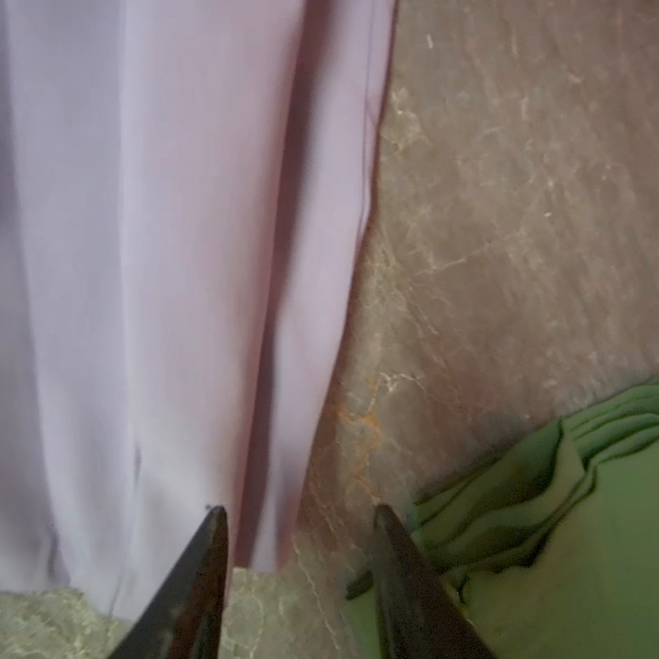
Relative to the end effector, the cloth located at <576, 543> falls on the right.
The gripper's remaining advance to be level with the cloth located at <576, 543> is 5 centimeters.
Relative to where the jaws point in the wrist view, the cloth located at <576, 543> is 8 centimeters down.
